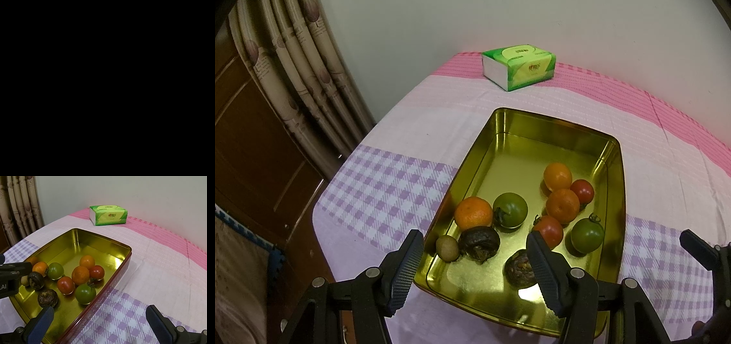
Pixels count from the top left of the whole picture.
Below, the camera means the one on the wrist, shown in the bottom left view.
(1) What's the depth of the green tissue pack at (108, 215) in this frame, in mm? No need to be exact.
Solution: 389 mm.
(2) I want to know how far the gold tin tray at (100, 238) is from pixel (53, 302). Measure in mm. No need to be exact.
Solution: 177 mm.
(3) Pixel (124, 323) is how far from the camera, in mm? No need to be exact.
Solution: 156 mm.
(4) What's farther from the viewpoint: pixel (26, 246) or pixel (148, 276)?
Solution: Pixel (26, 246).
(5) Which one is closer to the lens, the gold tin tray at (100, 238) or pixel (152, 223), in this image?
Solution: The gold tin tray at (100, 238).
